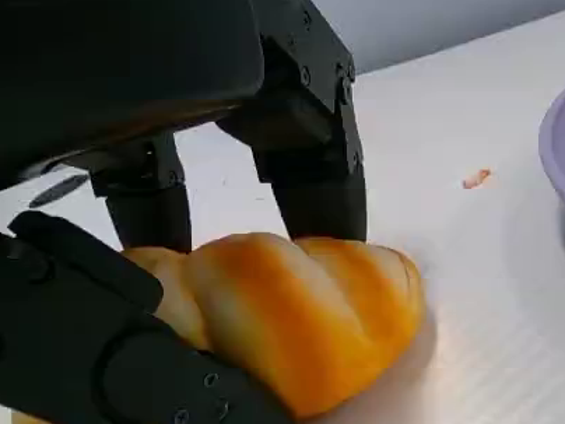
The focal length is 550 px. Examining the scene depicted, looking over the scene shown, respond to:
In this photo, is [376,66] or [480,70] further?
[376,66]

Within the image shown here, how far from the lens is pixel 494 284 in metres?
0.162

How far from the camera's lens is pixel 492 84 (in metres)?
0.298

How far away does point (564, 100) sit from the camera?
0.181m

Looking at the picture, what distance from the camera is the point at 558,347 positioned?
13.1cm

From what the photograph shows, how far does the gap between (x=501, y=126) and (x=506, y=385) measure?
0.510 feet

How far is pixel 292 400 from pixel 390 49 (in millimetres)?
359

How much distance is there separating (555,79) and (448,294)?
0.538ft

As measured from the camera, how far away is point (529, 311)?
0.146 metres

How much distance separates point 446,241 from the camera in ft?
0.626

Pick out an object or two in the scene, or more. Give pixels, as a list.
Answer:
- roll [299, 309]

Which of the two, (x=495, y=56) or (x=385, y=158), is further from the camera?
(x=495, y=56)

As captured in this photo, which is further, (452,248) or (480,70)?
(480,70)

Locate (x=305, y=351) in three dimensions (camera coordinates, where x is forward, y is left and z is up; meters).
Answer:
(0.119, -0.005, -0.031)

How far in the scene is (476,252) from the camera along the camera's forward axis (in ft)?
0.586

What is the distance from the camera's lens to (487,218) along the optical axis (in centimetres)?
19.4

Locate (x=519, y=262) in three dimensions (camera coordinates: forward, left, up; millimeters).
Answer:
(166, -71, -15)
